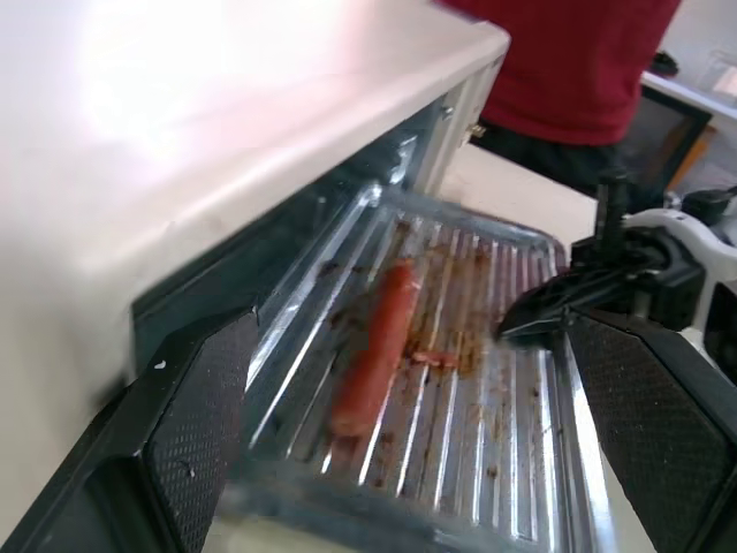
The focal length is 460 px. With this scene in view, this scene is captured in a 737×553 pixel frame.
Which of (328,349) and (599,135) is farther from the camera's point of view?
(599,135)

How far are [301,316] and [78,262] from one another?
160 millimetres

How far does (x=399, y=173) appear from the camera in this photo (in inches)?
12.92

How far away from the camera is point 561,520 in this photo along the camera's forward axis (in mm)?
172

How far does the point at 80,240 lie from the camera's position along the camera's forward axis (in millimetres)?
66

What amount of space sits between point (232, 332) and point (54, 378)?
2.9 cm

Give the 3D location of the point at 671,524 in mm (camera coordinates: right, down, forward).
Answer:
(44, 36, 65)

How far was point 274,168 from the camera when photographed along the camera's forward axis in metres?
0.096

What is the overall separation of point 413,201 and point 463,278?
0.284ft

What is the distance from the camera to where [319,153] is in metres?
0.111

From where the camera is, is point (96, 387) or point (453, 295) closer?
point (96, 387)

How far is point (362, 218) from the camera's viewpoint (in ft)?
1.012

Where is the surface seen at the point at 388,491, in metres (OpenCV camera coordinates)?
(0.007, 0.078, 0.166)

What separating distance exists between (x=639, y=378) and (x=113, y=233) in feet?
0.284

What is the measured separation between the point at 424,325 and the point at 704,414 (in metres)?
0.174

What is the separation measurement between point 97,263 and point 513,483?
0.567 feet

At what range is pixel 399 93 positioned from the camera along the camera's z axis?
151 millimetres

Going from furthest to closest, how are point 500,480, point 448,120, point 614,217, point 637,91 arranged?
point 637,91 > point 448,120 > point 614,217 > point 500,480

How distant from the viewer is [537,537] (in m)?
0.165

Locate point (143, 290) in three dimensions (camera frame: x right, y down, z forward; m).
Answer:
(-0.036, 0.002, 0.072)

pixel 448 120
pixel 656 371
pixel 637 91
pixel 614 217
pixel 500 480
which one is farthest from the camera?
pixel 637 91

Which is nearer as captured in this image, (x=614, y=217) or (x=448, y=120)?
(x=614, y=217)

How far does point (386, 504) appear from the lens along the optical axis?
0.530ft
